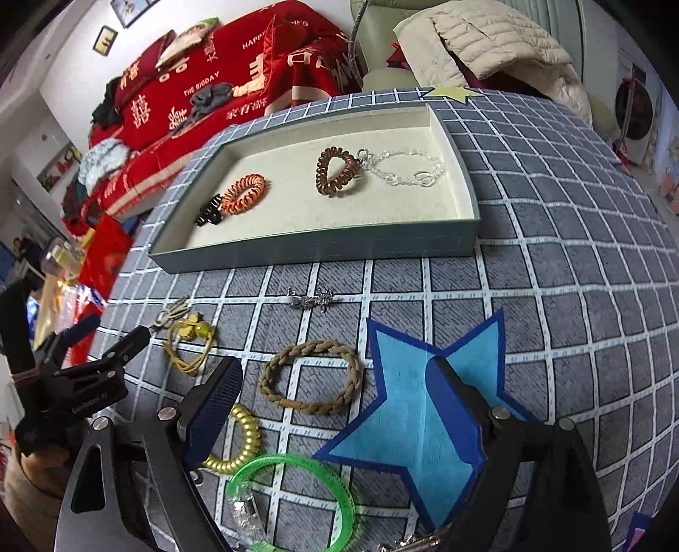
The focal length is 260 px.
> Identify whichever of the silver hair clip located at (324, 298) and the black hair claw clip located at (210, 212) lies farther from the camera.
The black hair claw clip lies farther out.
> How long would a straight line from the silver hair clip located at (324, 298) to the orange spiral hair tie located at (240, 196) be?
Straight line: 0.177 m.
